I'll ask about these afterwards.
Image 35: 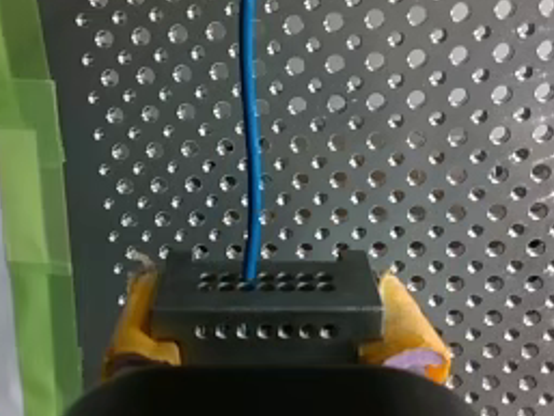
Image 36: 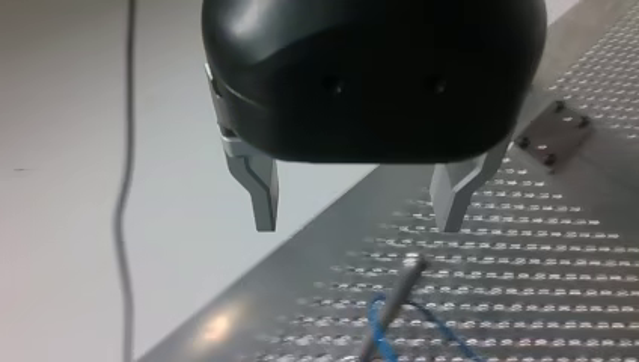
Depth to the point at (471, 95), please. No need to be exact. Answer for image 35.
Close to 33 cm.
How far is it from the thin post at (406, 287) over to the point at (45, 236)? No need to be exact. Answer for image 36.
approx 30 cm
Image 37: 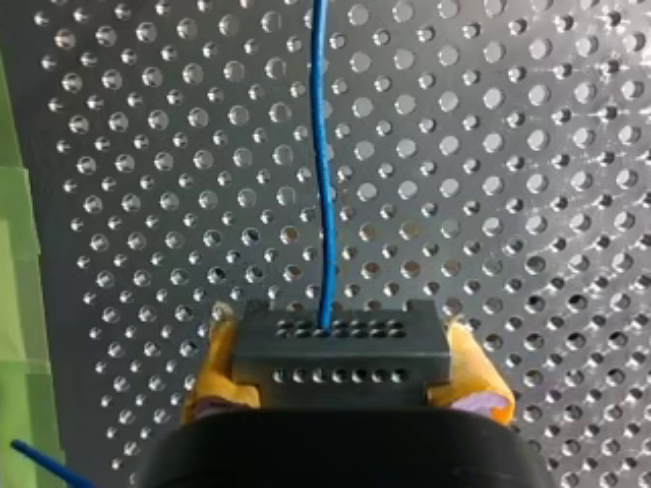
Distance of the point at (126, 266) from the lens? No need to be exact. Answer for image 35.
The depth is 38 cm.
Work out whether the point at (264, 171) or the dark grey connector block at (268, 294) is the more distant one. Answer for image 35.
I'd go with the point at (264, 171).
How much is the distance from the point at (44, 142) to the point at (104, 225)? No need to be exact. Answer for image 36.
Estimated: 11 cm.
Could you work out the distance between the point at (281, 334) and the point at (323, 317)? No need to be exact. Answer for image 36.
Somewhere around 3 cm.
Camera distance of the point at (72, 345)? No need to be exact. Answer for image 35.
I'd say 40 cm.
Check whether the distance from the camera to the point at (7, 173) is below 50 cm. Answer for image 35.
yes
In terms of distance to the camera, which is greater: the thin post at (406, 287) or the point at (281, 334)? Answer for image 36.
The point at (281, 334), it's more distant.
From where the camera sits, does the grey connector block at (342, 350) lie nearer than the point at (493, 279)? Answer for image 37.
yes
